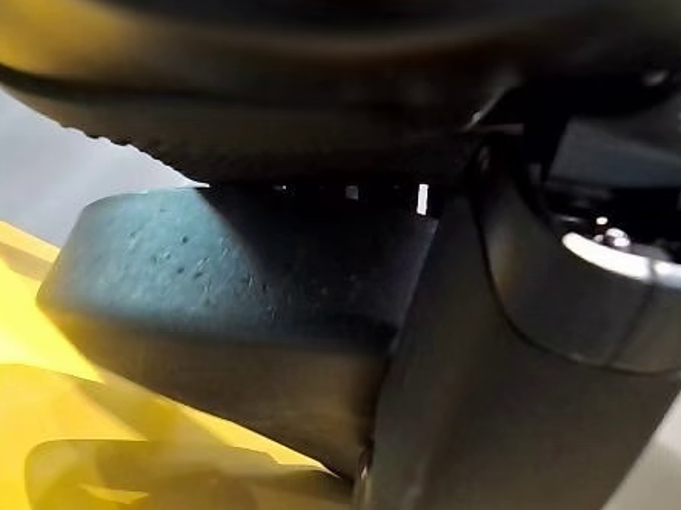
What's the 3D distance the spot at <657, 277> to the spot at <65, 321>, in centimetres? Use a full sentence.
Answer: The spot at <657, 277> and the spot at <65, 321> sit about 11.3 centimetres from each other.
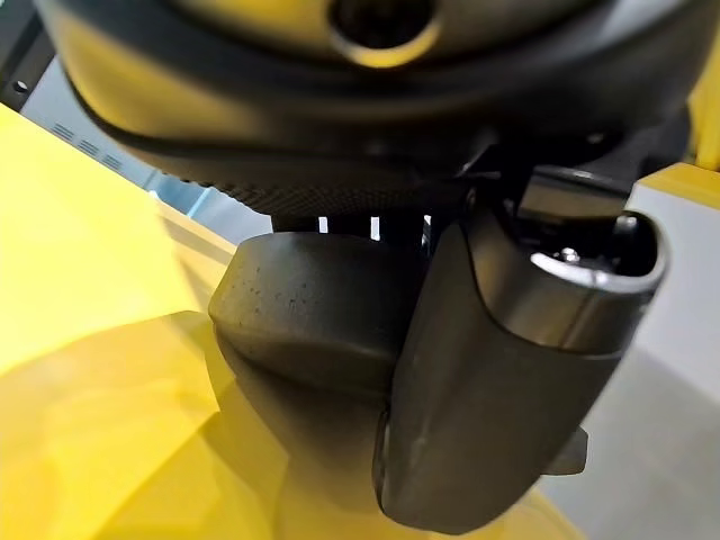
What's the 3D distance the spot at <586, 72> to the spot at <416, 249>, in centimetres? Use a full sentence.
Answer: The spot at <586, 72> and the spot at <416, 249> sit about 5.7 centimetres from each other.
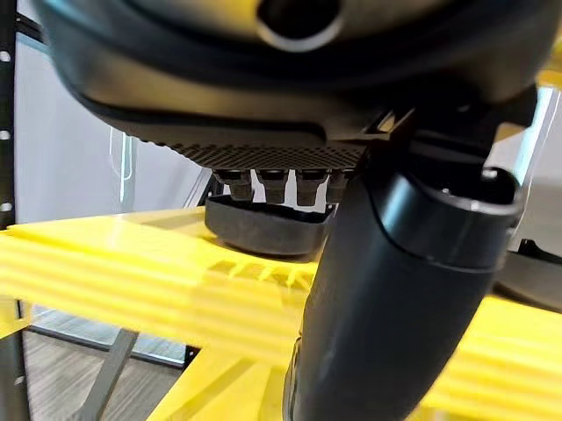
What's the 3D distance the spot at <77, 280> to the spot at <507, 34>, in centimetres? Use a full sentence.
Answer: The spot at <77, 280> and the spot at <507, 34> sit about 26.1 centimetres from each other.
